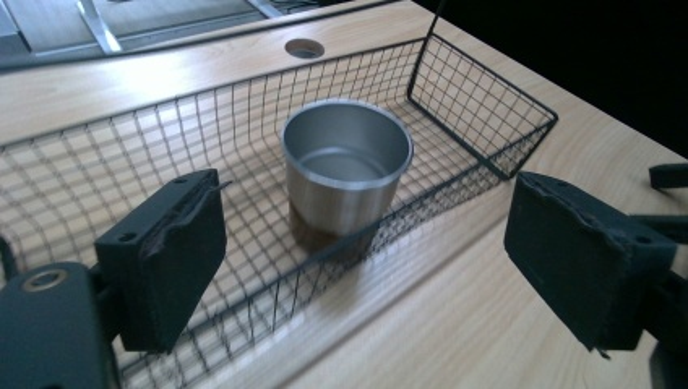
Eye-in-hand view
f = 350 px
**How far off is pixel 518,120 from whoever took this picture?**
About 39.4cm.

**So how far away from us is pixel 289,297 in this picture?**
About 23.1cm.

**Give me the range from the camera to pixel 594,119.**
About 42.2cm.

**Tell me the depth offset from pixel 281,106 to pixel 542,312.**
About -10.2cm.

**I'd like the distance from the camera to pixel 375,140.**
About 24.3cm.

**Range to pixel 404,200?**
About 29.8cm.

